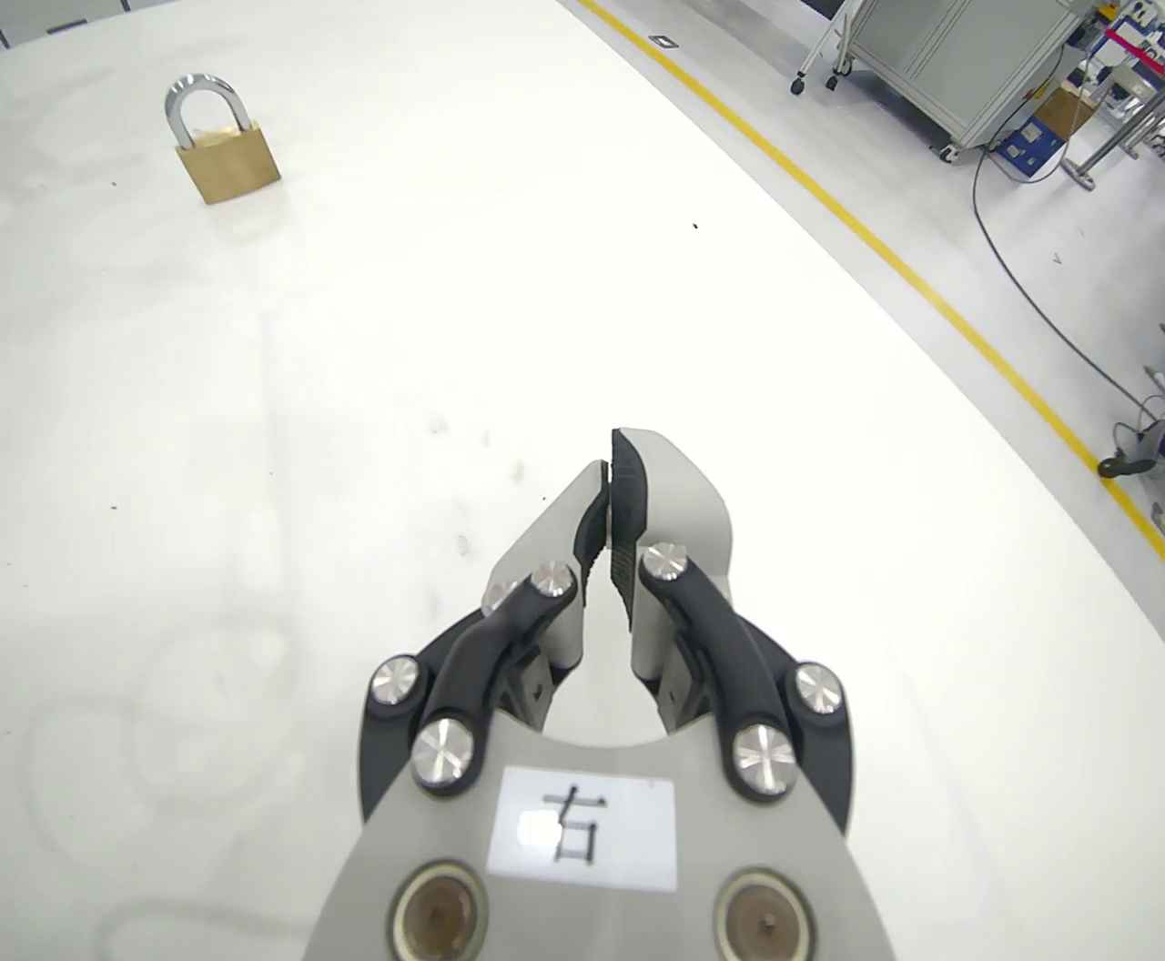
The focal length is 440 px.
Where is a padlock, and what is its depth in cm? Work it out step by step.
Pixel: (223, 156)
Edges: (185, 76), (245, 195)
Apparent size = sqrt((245 - 185)^2 + (195 - 76)^2) = 133 px
True size: about 6.2 cm
Distance from the camera = focal length * true size / apparent size = 440 * 6.2 / 133 = 20.5 cm
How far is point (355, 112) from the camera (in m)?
0.285
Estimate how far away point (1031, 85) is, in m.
1.732
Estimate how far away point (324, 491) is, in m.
0.184
